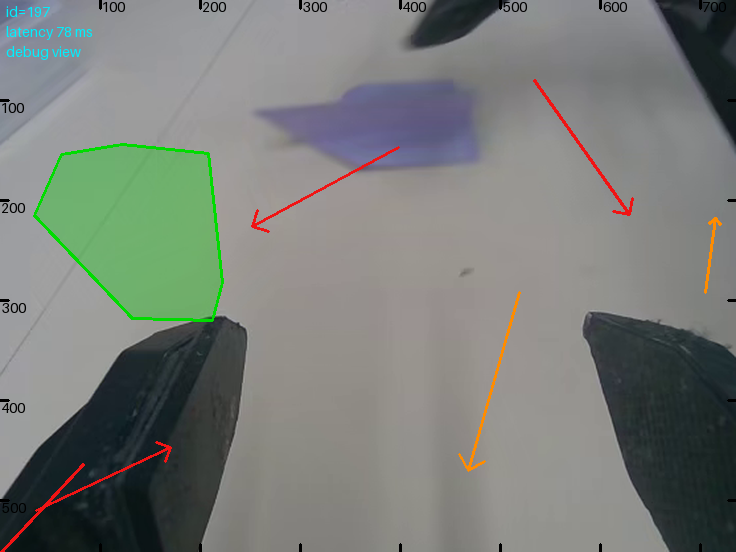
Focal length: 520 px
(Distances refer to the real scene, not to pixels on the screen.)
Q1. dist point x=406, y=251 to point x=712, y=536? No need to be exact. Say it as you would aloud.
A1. twenty-one centimetres

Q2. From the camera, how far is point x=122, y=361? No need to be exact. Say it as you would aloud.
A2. seven centimetres

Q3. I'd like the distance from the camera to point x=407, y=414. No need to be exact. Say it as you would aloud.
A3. twenty-one centimetres

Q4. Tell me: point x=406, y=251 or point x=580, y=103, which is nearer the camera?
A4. point x=406, y=251

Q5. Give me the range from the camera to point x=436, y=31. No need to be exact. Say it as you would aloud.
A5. twenty-five centimetres

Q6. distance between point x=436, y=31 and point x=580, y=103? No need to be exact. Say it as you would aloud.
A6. fourteen centimetres

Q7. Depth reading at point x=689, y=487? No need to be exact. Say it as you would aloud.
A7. seven centimetres

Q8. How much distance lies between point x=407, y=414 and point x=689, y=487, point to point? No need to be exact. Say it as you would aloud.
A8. fourteen centimetres

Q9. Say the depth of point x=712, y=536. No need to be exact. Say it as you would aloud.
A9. seven centimetres

